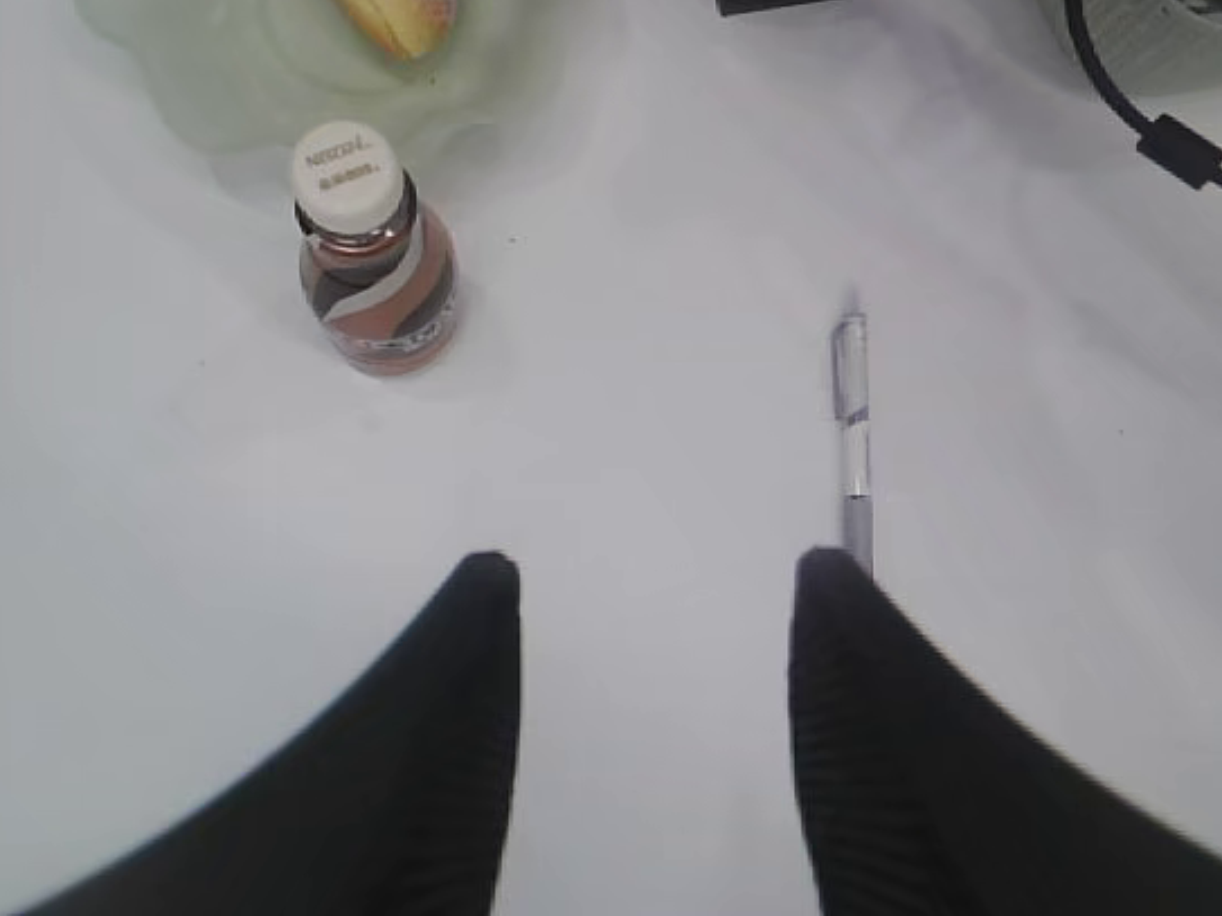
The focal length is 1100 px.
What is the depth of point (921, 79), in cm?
55.0
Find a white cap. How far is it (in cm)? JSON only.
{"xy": [349, 183], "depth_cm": 33.0}
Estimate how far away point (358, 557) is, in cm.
46.1
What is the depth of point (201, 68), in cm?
47.6
